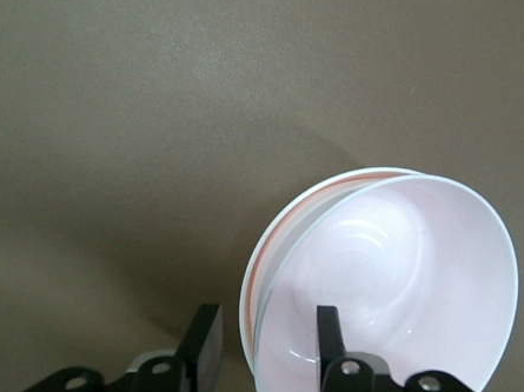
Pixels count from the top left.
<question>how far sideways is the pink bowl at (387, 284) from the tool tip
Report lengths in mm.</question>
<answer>Estimate: 56 millimeters right.</answer>
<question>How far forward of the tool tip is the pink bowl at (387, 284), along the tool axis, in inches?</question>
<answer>It's 2.5 inches.</answer>
